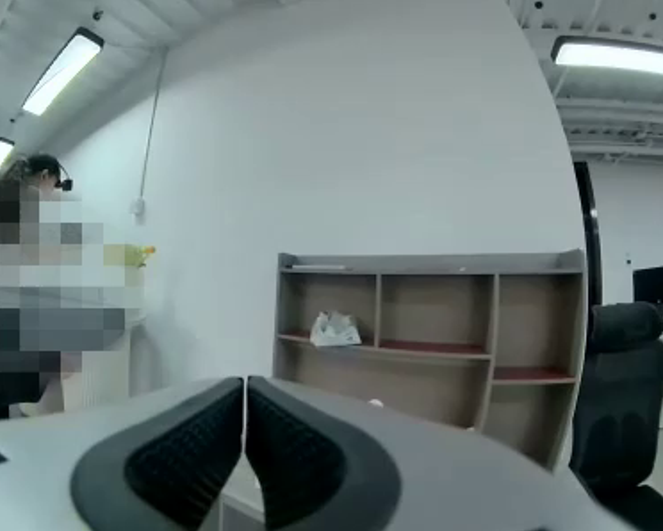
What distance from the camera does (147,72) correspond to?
142.1 centimetres

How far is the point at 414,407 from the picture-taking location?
0.840 metres

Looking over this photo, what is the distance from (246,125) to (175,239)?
0.668 metres

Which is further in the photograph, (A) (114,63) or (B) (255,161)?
(A) (114,63)

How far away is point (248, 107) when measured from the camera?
1.110 m

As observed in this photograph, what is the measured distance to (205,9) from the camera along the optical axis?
46.41 inches

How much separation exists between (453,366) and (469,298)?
20.7cm

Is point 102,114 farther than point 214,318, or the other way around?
point 102,114

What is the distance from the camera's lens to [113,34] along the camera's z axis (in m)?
1.090

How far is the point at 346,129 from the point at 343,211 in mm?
323

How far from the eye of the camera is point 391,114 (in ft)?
3.039

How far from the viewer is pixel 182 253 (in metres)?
1.159

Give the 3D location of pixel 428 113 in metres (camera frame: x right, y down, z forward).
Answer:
(0.366, -0.521, 0.890)

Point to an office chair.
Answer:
[628,403]

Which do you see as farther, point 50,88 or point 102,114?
point 102,114

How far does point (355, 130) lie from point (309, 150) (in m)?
0.193

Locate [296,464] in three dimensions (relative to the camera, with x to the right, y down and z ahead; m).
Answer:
(-0.008, 0.065, 0.078)

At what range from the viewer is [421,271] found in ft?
2.472
